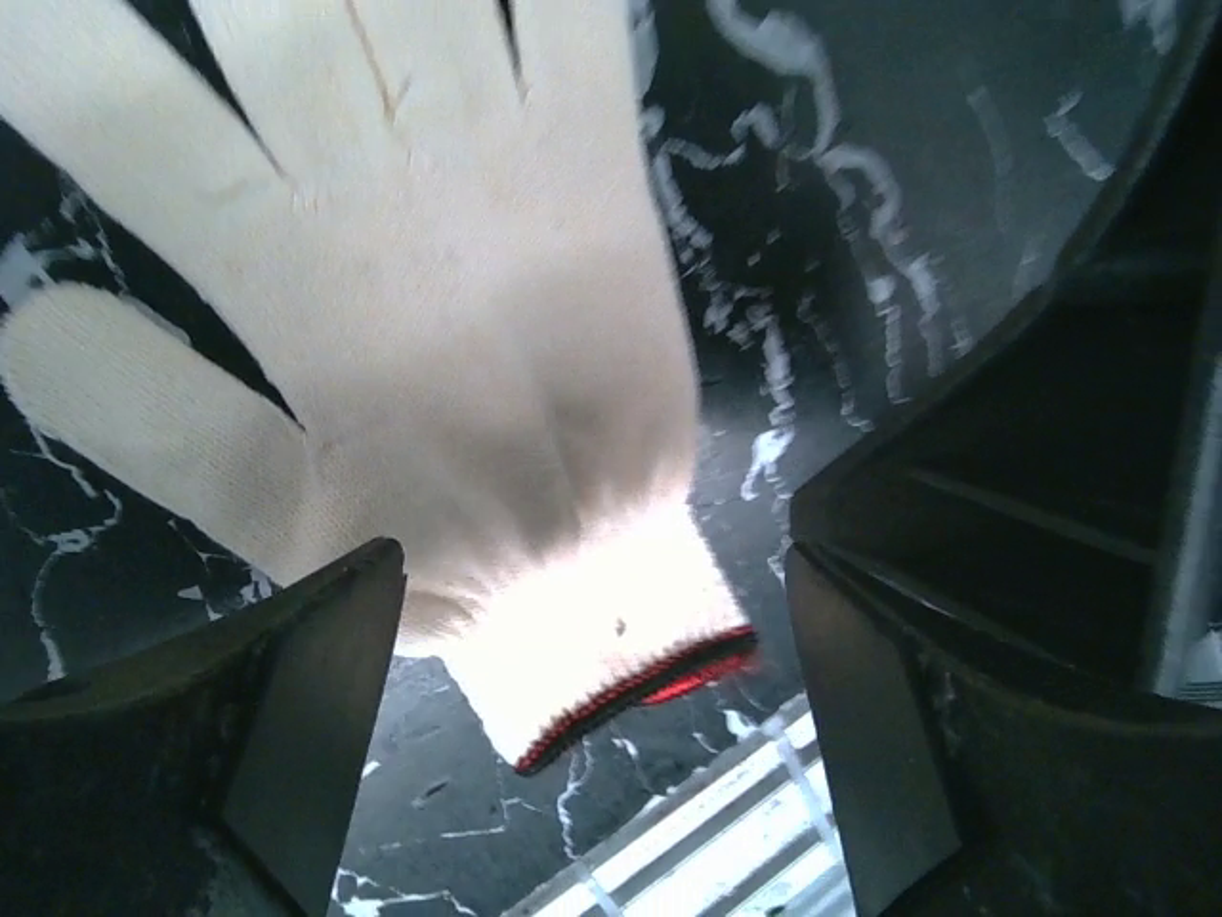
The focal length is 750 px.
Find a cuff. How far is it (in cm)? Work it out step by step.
Position in the image: (631, 619)
Edge pixels: (472, 705), (719, 570)
Span in the image = sqrt((719 - 472)^2 + (705 - 570)^2) = 281 px
Real span ≈ 7.1 cm
Distance from the camera = focal length * real span / span in the image = 750 * 7.1 / 281 = 19.0 cm
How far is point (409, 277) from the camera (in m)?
0.17
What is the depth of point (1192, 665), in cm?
10.4
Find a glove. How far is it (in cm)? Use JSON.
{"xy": [426, 239], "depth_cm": 16.8}
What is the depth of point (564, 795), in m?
0.21
